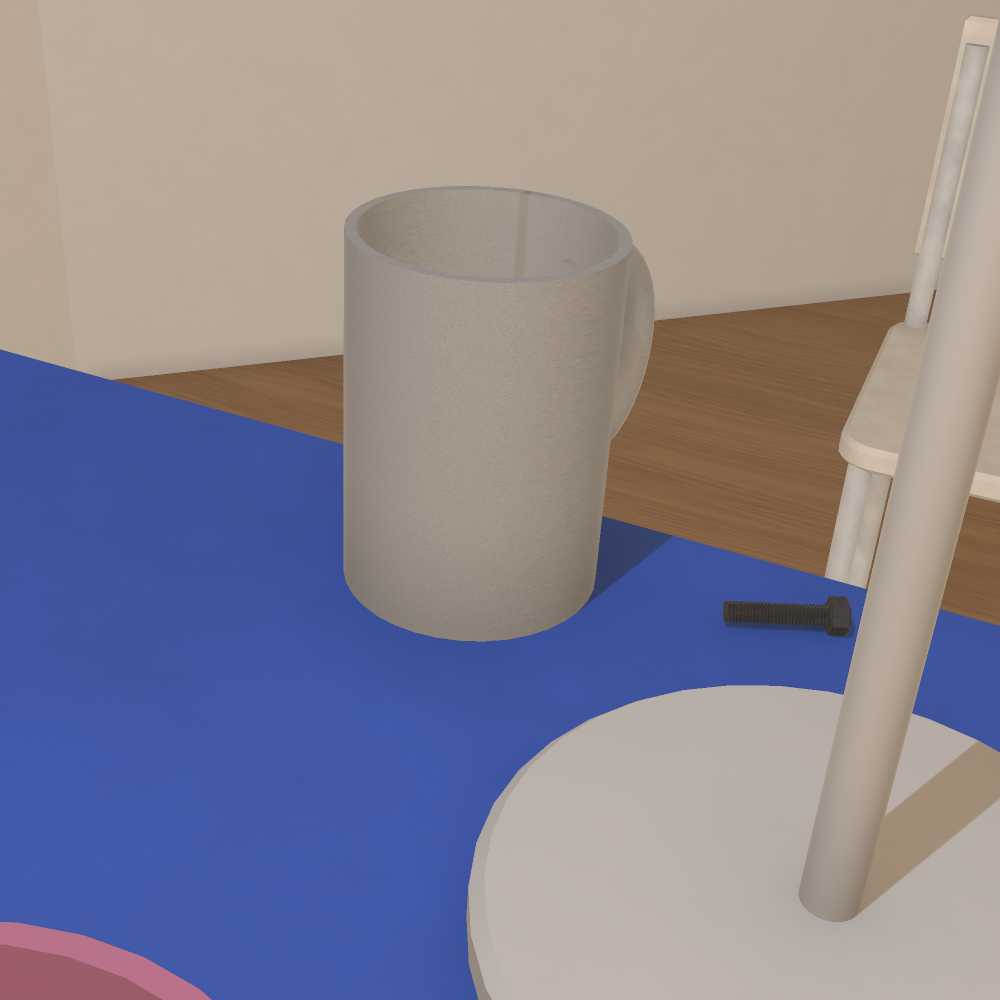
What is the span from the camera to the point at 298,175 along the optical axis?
99.57 inches

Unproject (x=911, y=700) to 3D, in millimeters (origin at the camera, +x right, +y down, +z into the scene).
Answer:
(72, 35, 242)

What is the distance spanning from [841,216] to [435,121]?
999mm

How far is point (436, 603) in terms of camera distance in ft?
1.178

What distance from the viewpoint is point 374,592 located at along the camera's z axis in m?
0.369

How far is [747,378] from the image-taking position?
275.7 cm

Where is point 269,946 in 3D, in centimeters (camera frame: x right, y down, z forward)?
(-4.5, 8.8, 27.1)

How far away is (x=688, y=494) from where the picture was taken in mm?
2330

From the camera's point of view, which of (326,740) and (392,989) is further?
(326,740)

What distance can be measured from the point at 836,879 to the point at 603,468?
0.135 meters

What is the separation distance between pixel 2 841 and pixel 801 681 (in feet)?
0.645

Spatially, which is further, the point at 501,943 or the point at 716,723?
the point at 716,723

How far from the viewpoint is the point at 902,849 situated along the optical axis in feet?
0.936

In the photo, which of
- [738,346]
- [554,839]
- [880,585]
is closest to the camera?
[880,585]

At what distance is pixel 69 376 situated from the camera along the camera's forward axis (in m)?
0.488

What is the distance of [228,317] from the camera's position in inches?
102.83

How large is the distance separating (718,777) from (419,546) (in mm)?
98
